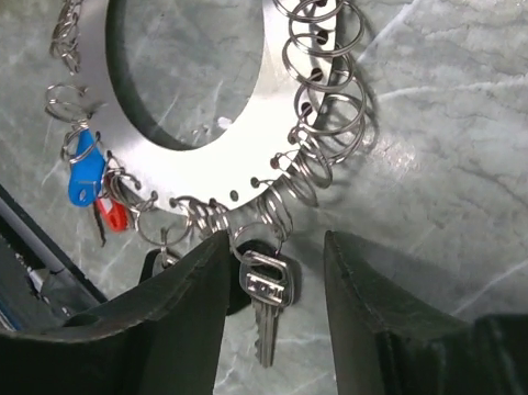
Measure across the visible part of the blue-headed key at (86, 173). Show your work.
Real size ≈ 3.3 cm
Endpoints: (80, 207), (93, 139)
Apparent size = √((93 − 80)² + (207 − 139)²) = 69 px
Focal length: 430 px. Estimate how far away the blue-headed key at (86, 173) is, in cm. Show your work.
Distance from the camera = focal length × real size ÷ apparent size = 430 × 3.3 ÷ 69 = 20.6 cm
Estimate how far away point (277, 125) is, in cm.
15.0
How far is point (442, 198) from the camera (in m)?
0.128
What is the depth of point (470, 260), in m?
0.126
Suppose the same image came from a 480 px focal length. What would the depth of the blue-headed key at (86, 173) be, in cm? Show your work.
Distance from the camera = focal length × real size ÷ apparent size = 480 × 3.3 ÷ 69 = 23.0 cm
